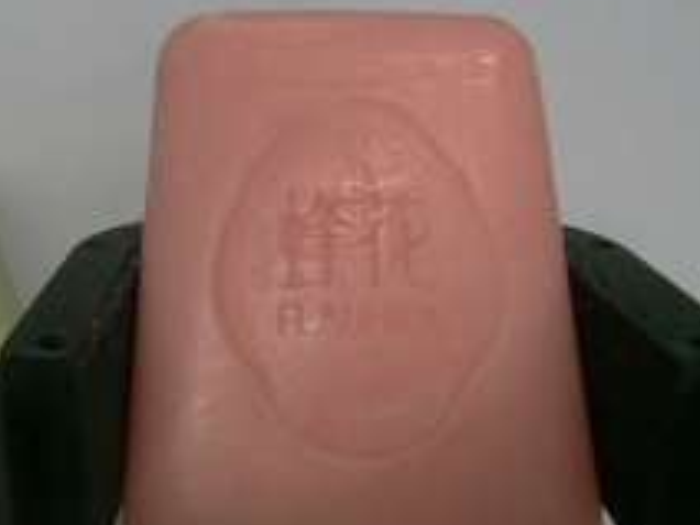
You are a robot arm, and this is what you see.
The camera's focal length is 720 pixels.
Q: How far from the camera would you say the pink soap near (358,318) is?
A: About 7.2 cm.
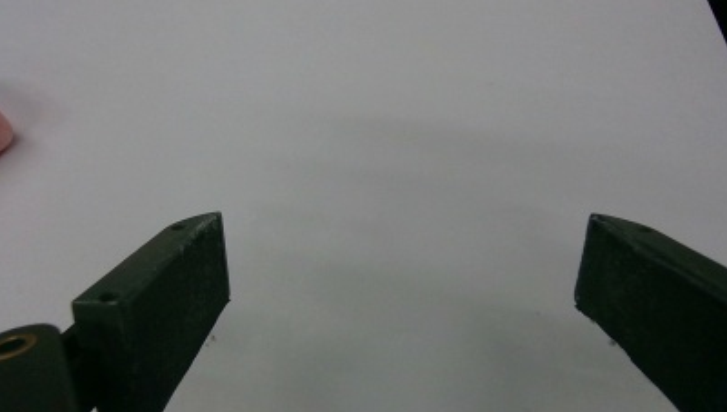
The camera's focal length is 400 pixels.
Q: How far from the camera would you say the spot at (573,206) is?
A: About 13.8 cm.
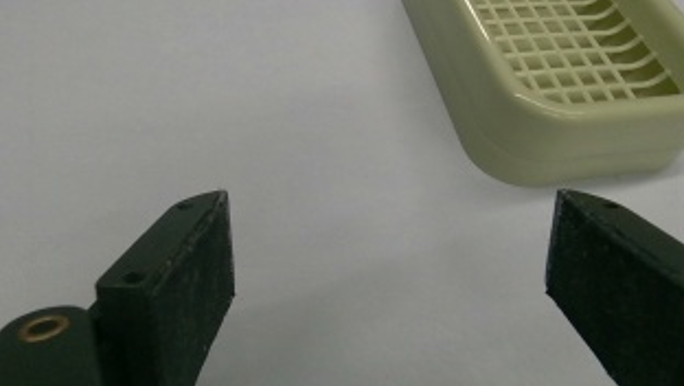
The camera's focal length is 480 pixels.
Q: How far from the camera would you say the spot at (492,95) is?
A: About 15.1 cm.
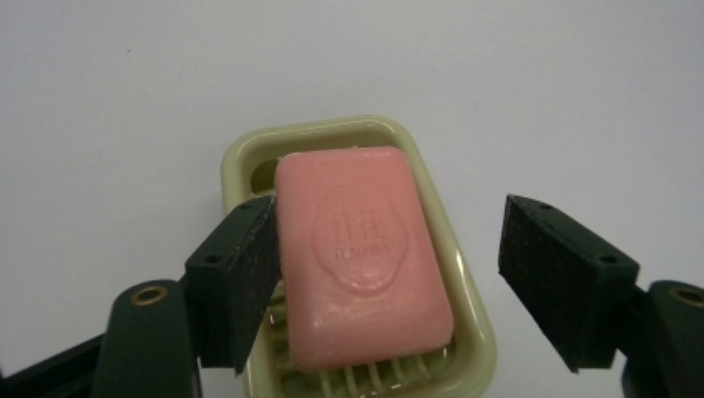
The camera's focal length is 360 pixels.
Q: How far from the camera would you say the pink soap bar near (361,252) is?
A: About 12.3 cm.
